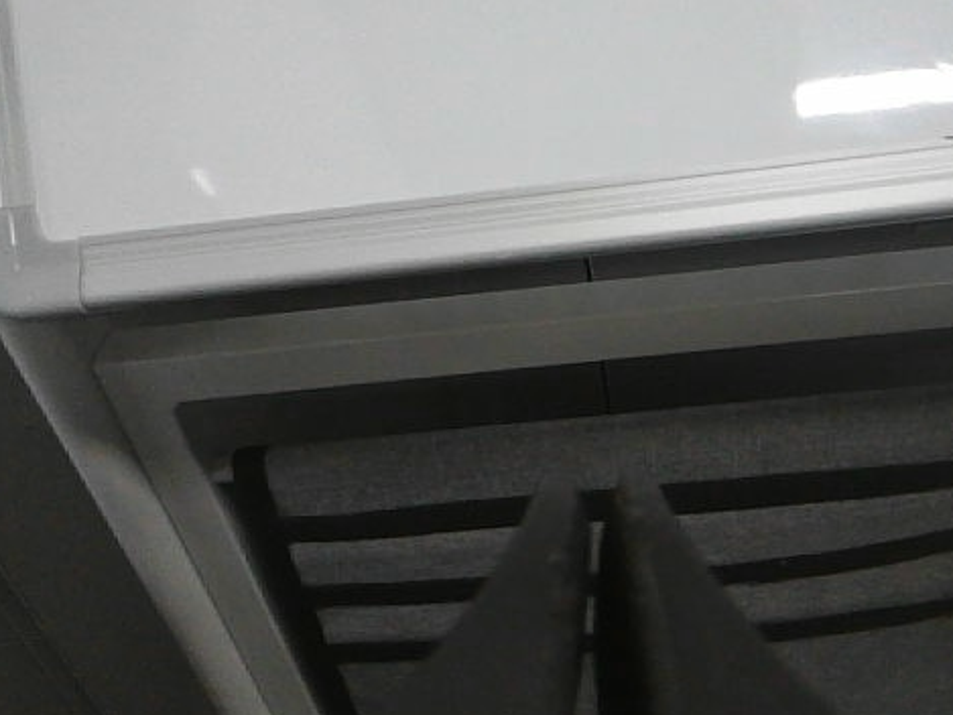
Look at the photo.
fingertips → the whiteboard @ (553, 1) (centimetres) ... 18.2
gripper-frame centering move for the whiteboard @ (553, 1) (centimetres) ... 0.8 to the left and 4.4 up
